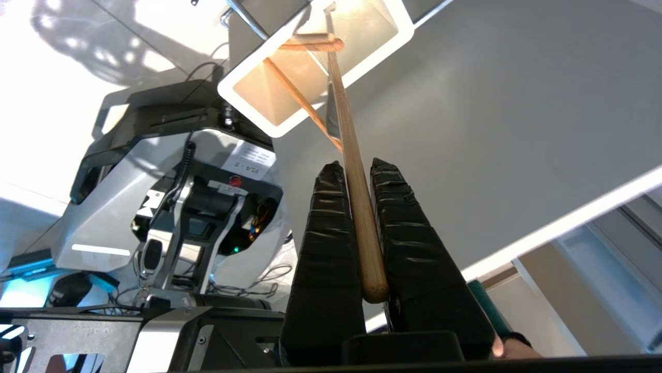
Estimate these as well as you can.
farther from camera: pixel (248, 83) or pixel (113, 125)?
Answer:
pixel (113, 125)
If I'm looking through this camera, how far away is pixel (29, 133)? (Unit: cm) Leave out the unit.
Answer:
87.1
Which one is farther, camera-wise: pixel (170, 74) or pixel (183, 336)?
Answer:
pixel (170, 74)
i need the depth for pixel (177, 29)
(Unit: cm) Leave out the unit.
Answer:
78.4
